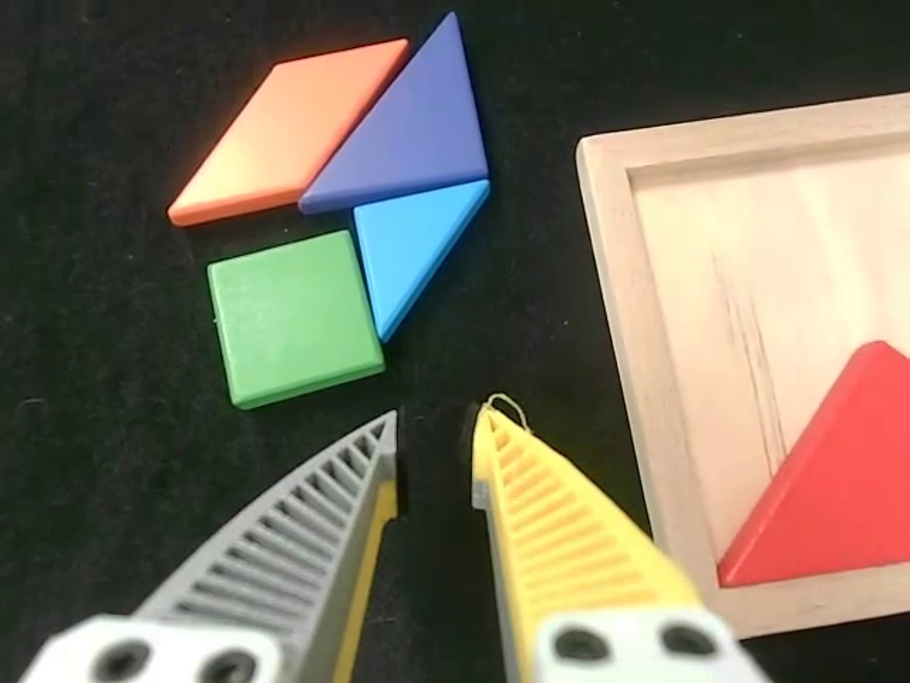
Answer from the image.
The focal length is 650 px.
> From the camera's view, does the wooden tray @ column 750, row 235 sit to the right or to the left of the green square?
right
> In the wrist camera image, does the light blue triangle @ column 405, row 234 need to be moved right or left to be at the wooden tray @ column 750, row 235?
right
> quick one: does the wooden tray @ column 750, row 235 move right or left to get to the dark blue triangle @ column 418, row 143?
left
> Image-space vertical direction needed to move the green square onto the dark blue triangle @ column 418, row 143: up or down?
up
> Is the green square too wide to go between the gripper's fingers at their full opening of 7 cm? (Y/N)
N
